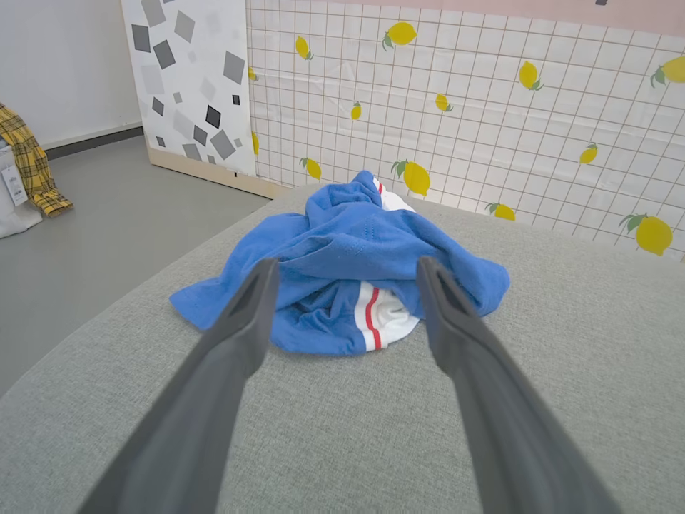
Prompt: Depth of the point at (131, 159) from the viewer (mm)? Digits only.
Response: 1570

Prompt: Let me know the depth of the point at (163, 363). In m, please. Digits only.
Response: 0.251

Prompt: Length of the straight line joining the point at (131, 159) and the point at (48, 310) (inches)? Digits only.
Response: 40.3

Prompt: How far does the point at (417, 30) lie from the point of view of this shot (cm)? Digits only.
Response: 80.7

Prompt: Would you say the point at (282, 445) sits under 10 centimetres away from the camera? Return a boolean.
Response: False

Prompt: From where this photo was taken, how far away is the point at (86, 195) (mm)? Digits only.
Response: 1251

